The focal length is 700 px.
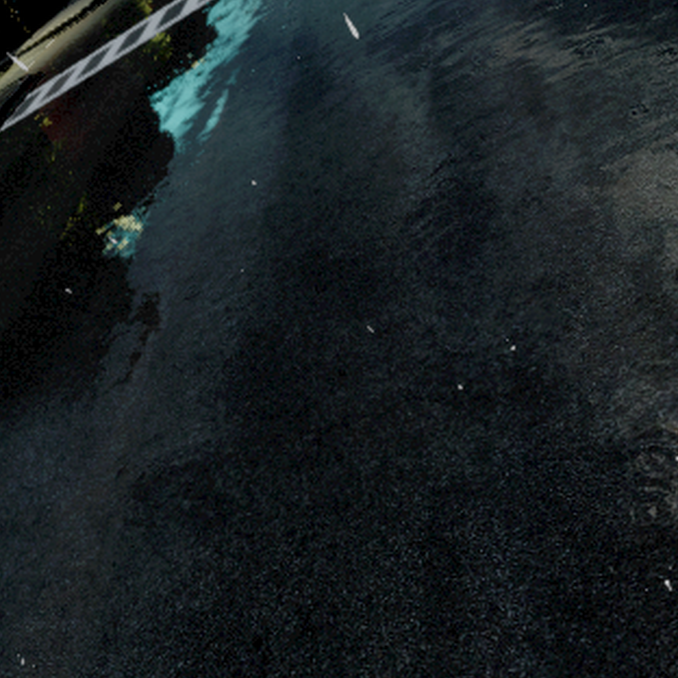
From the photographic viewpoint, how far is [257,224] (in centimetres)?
704

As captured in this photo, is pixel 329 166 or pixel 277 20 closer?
pixel 329 166

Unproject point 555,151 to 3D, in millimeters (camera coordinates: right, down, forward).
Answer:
(1590, -1441, 5591)

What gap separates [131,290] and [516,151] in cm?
408

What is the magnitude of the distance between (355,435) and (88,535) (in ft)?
6.94

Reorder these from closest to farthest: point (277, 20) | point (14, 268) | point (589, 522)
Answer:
point (589, 522) < point (14, 268) < point (277, 20)

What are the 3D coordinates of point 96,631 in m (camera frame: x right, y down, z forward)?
(-1.52, 1.82, 4.18)

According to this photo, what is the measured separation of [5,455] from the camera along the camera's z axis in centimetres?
613

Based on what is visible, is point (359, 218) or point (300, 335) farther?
point (359, 218)

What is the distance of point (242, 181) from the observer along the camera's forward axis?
26.2 ft

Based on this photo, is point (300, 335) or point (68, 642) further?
point (300, 335)

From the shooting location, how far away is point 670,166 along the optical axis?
4.89 meters

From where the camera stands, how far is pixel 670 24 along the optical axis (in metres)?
6.11

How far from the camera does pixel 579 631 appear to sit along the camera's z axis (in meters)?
3.11

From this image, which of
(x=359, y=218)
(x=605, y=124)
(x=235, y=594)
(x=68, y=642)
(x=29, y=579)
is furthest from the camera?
(x=359, y=218)

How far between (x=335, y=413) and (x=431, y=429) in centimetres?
70

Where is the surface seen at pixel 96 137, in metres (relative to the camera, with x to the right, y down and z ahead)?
(-4.72, -3.90, 12.78)

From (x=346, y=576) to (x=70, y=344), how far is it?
15.1ft

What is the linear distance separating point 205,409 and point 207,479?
2.32 ft

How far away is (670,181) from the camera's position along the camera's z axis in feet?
15.7

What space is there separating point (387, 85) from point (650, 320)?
4877mm

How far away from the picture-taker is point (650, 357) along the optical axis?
3.91 m

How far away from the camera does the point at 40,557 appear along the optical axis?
4.90 m
